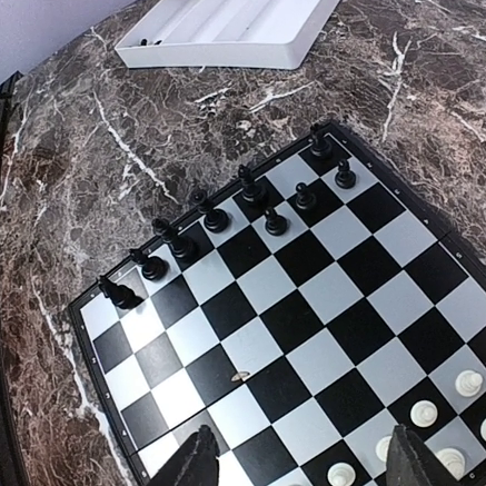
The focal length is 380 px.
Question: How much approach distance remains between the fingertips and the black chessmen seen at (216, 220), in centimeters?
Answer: 20.1cm

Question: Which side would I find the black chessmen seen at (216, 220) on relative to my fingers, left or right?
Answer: left

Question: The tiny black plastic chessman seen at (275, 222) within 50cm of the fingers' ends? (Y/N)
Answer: Y

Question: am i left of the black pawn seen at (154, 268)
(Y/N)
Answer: N

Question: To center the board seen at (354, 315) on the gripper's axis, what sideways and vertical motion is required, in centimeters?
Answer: 3.3cm to the right; 4.8cm down

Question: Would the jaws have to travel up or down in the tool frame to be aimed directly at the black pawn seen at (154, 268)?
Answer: down

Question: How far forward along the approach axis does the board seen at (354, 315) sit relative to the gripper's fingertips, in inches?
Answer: 5.4in

